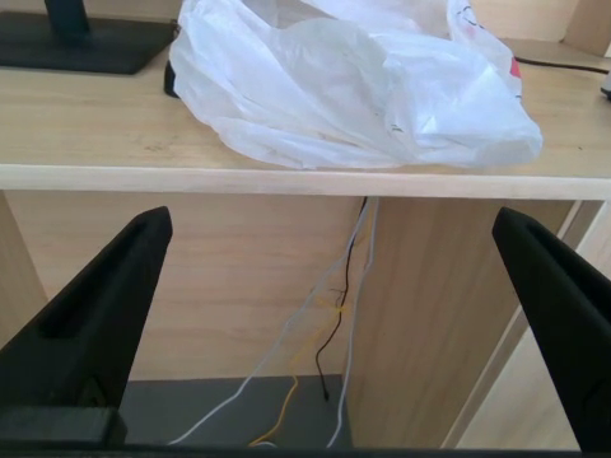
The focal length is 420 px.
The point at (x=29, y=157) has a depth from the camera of 11.2 inches.
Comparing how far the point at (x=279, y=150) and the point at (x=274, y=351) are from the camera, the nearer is the point at (x=279, y=150).
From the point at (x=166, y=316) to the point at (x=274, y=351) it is 11.9 inches.
